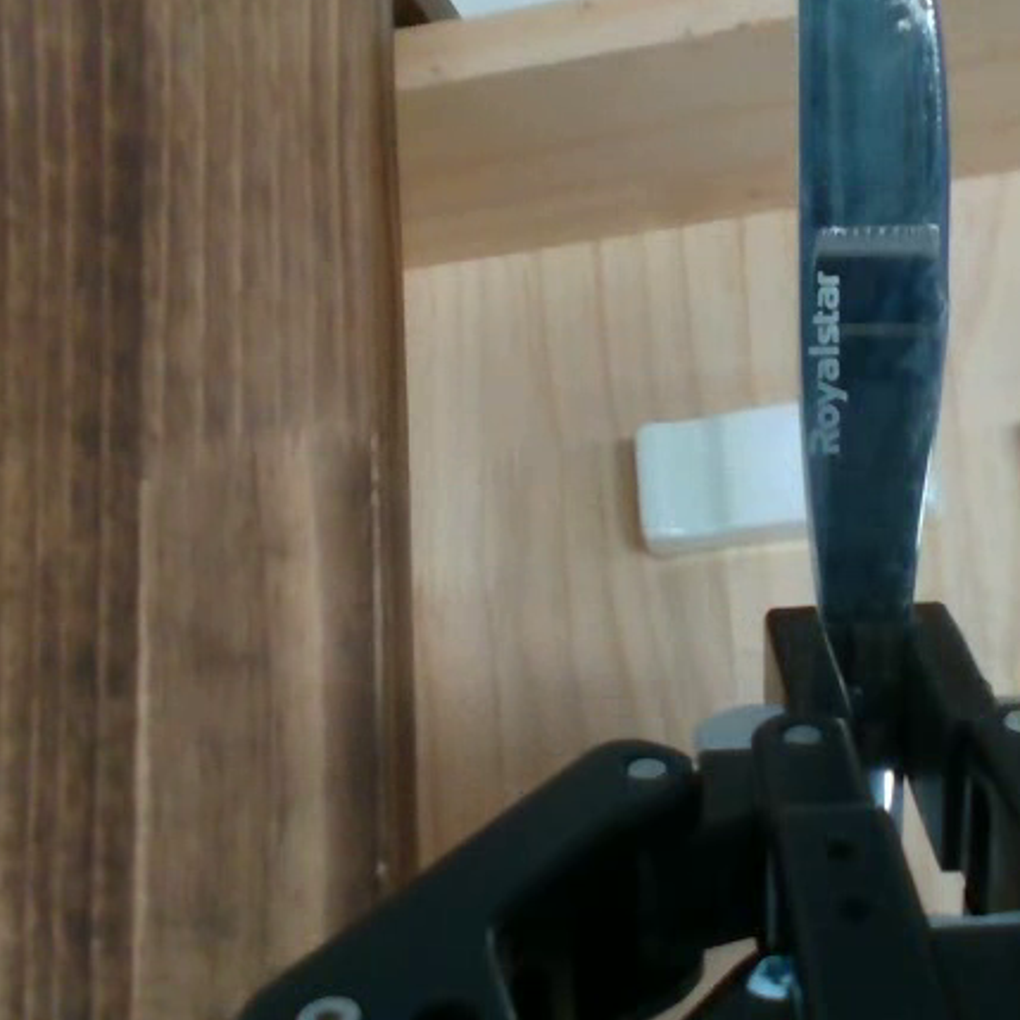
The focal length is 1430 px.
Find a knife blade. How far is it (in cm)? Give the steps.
Location: (871, 53)
Edges: (802, 326), (945, 326)
Span in the image = 945 - 802 = 143 px
Real span ~ 1.7 cm
Depth = focal length * real span / span in the image = 1430 * 1.7 / 143 = 17.0 cm
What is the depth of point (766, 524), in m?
0.348
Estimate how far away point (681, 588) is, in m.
0.366
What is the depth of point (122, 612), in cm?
27.7
